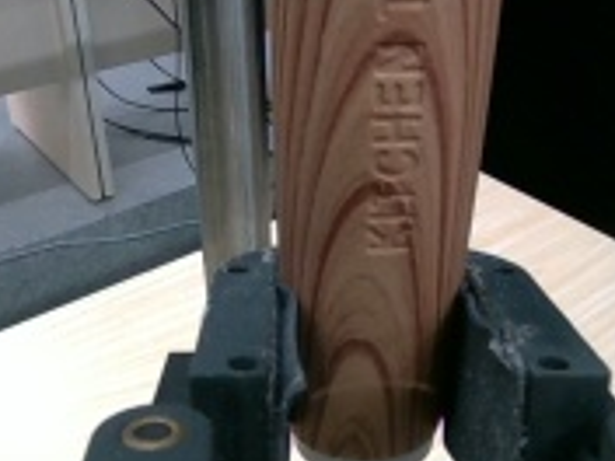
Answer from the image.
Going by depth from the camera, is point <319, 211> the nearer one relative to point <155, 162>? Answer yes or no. yes
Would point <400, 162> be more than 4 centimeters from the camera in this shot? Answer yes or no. yes
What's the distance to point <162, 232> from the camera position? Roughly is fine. 175 centimeters
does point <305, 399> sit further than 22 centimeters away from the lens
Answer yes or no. no
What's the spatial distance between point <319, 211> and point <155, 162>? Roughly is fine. 195 centimeters
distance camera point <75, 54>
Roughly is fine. 162 centimeters
